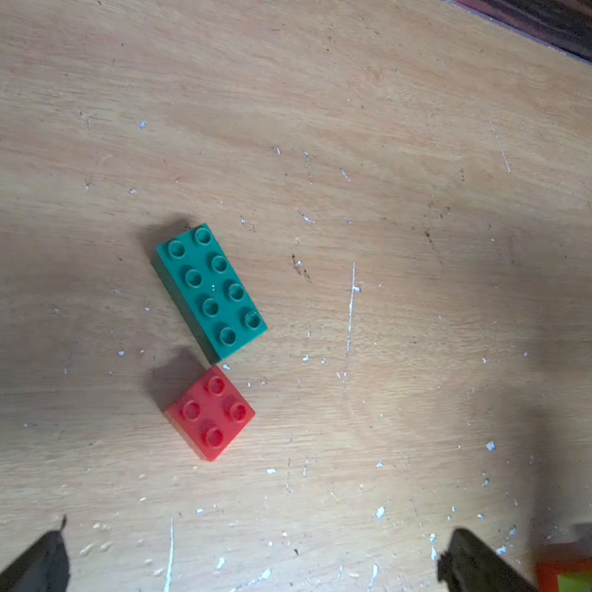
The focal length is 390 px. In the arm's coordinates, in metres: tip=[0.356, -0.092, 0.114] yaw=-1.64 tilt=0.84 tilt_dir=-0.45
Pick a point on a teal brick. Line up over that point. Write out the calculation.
Teal brick: pixel (213, 291)
Going straight down, the gripper lands at: (163, 499)
Gap right in the picture ~ 0.017 m
Gap up in the picture ~ 0.096 m
Picture right, in the arm's axes = (cos(yaw), sin(yaw)) = (cos(-1.64), sin(-1.64)) = (-0.069, -0.998)
Picture up, in the arm's axes = (-sin(yaw), cos(yaw)) = (0.998, -0.069)
Move = gap right * picture right + gap up * picture up = 0.017 * (-0.069, -0.998) + 0.096 * (0.998, -0.069) = (0.095, -0.024) m
Target = tip + move = (0.356, -0.092) + (0.095, -0.024) = (0.451, -0.116) m
Length of the move = sqrt(0.095**2 + (-0.024)**2) = 0.098 m
Lined up before the move (within 0.02 m)? 0.098 >= 0.02, so no
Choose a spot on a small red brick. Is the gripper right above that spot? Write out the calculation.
Small red brick: pixel (208, 413)
Going straight down, the gripper lands at: (163, 499)
Gap right in the picture ~ 0.017 m
Gap up in the picture ~ 0.037 m
Picture right, in the arm's axes = (cos(yaw), sin(yaw)) = (cos(-1.64), sin(-1.64)) = (-0.069, -0.998)
Picture up, in the arm's axes = (-sin(yaw), cos(yaw)) = (0.998, -0.069)
Move = gap right * picture right + gap up * picture up = 0.017 * (-0.069, -0.998) + 0.037 * (0.998, -0.069) = (0.036, -0.020) m
Target = tip + move = (0.356, -0.092) + (0.036, -0.020) = (0.392, -0.112) m
Length of the move = sqrt(0.036**2 + (-0.020)**2) = 0.041 m
Lined up (within 0.02 m)? 0.041 >= 0.02, so no
